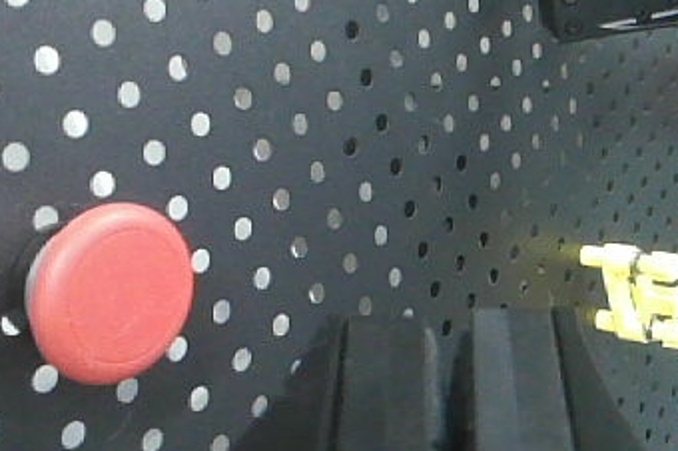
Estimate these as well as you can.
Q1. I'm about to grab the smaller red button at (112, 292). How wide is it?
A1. Maybe 3.9cm.

